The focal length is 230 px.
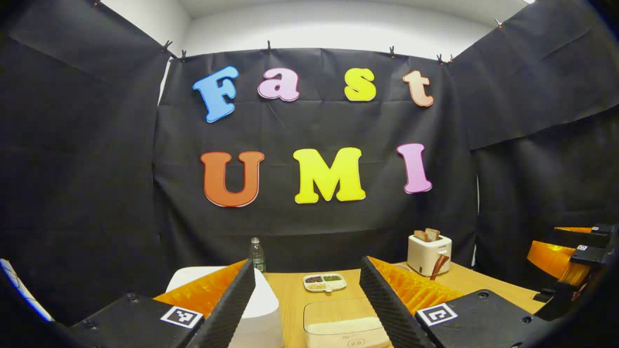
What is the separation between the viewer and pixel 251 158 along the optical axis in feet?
3.304

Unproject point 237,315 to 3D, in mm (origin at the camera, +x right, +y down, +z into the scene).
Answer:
(-39, 88, 95)

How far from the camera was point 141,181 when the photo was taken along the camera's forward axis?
0.811 meters

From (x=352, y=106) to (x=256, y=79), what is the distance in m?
0.523

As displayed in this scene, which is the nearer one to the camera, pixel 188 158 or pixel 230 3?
pixel 188 158

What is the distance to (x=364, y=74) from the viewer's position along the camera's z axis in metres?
1.093

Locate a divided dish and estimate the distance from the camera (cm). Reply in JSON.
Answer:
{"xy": [325, 282], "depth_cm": 71.8}

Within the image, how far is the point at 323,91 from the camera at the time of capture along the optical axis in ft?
3.547

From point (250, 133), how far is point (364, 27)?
139.4 centimetres

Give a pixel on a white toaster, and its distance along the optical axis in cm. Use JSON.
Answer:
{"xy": [429, 252], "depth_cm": 64.5}

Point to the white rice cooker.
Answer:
(258,318)

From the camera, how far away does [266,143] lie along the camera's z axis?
102.5 centimetres

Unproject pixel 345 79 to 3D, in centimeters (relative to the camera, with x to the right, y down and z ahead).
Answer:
(18.9, -57.2, 108.7)

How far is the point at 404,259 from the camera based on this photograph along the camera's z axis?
970mm

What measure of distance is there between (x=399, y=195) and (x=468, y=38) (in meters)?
2.047

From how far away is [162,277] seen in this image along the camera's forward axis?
2.664 ft

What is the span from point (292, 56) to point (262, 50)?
0.583 ft

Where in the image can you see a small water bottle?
[257, 254]

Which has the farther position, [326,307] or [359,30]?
[359,30]

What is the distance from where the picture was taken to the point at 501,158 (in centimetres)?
85.3

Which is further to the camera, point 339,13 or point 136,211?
point 339,13
